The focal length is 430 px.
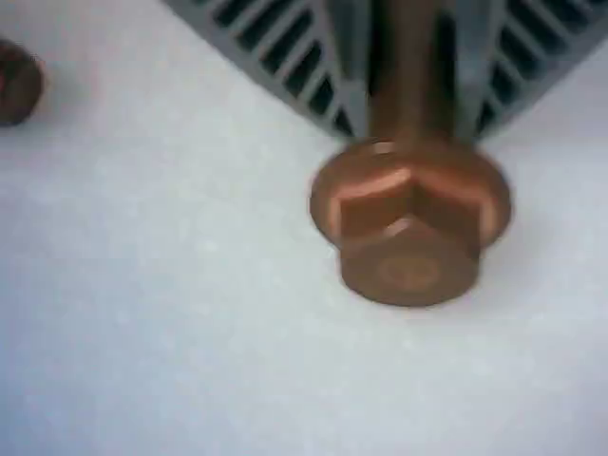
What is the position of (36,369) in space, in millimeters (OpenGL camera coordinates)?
(-96, -51, -155)

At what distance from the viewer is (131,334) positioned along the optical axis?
0.484 ft

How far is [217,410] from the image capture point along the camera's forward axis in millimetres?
160

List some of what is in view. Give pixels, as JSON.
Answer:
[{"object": "bolt", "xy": [409, 229]}]

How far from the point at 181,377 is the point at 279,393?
0.04 m

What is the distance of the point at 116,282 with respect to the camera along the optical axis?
0.14m

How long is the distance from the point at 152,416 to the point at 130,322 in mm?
43

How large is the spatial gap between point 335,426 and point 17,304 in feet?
0.39

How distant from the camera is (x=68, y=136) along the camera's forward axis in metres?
0.12

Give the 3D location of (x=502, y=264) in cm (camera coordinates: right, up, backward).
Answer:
(6.1, -1.1, -13.2)

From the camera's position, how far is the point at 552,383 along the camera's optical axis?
5.91 inches

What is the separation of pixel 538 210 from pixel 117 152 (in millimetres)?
121

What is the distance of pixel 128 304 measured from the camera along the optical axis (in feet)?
0.47

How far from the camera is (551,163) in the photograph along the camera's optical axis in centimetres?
11.8

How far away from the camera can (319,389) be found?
0.507ft

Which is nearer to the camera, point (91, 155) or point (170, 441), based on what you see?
point (91, 155)
